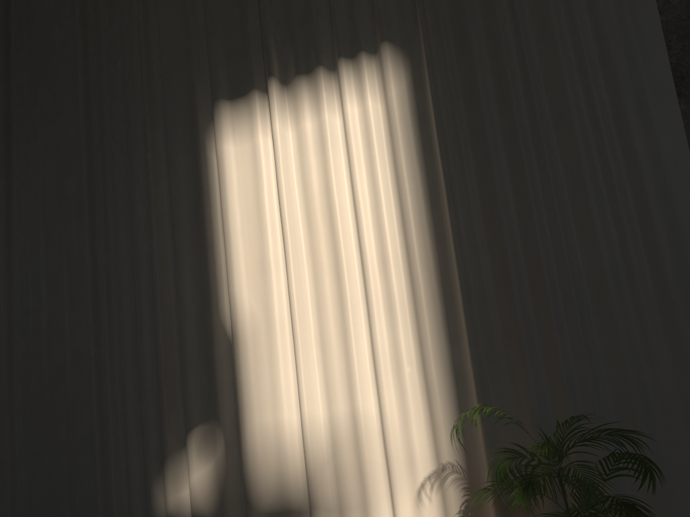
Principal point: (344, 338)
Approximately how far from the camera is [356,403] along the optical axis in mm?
4546

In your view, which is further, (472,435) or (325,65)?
(325,65)

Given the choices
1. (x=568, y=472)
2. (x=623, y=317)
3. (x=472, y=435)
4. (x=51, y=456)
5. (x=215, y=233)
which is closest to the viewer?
(x=568, y=472)

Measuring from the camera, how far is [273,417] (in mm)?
4840

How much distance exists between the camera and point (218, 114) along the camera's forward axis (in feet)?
17.4

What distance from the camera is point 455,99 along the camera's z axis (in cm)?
455

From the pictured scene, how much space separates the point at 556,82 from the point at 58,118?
4882 mm

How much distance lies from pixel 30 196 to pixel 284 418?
3.76 meters

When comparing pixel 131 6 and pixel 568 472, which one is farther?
pixel 131 6

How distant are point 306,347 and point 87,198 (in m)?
2.84

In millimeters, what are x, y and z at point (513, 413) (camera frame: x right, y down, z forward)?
(1186, 529, 4161)

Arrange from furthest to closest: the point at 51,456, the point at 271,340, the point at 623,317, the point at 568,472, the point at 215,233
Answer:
the point at 51,456 → the point at 215,233 → the point at 271,340 → the point at 623,317 → the point at 568,472

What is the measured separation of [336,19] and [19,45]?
386 cm

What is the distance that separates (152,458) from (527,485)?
335cm

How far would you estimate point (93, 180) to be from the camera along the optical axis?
5.90 m

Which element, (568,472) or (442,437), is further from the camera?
(442,437)

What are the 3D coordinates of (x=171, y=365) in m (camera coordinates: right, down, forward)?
(-1.56, 0.24, 5.31)

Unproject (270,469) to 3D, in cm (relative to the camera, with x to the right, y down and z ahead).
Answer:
(-60, 106, 481)

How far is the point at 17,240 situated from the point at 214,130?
8.44 feet

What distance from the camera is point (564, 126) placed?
4215 millimetres

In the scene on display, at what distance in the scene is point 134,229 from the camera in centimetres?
557

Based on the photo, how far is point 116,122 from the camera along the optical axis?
5833 mm

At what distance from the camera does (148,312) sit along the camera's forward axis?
17.9 ft
